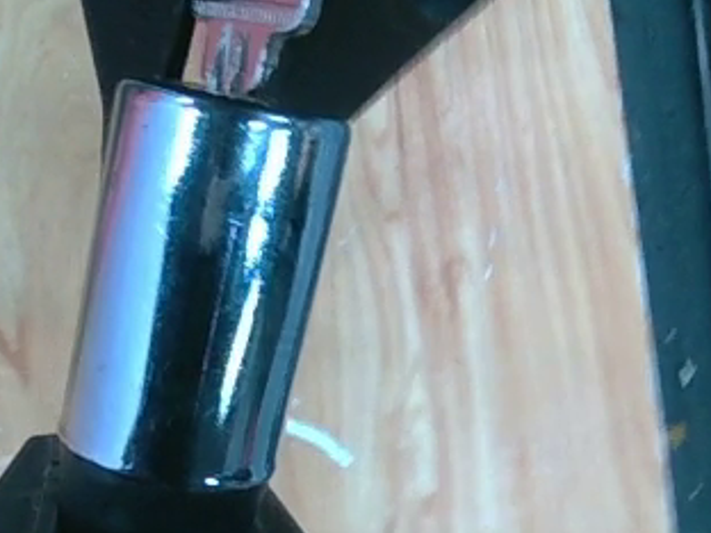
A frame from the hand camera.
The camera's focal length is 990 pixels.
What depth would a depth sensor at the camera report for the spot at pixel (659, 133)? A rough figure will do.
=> 340 millimetres.
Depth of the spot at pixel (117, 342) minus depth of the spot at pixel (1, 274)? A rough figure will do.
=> -216 millimetres.
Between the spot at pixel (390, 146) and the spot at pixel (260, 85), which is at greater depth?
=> The spot at pixel (390, 146).
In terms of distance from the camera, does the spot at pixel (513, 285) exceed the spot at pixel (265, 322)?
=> Yes.
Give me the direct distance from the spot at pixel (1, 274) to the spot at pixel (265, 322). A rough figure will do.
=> 240 millimetres.
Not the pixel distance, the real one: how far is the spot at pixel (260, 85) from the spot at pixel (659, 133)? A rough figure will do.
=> 251 millimetres.
